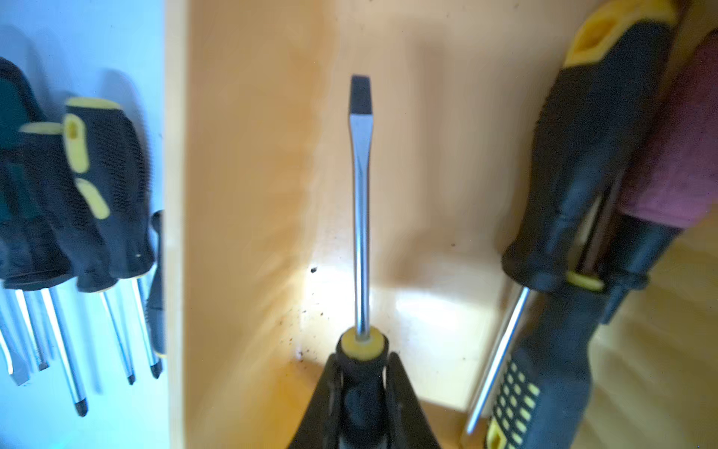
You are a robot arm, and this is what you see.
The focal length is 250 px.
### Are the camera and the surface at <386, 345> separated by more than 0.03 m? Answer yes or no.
yes

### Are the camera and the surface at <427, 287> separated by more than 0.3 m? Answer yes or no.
no

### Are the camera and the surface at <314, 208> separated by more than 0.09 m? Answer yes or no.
yes

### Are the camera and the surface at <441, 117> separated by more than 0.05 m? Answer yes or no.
yes

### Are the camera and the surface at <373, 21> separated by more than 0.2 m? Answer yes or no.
no

